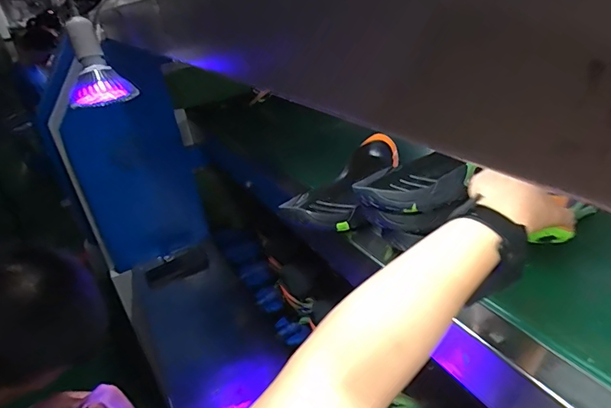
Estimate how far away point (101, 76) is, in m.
0.584
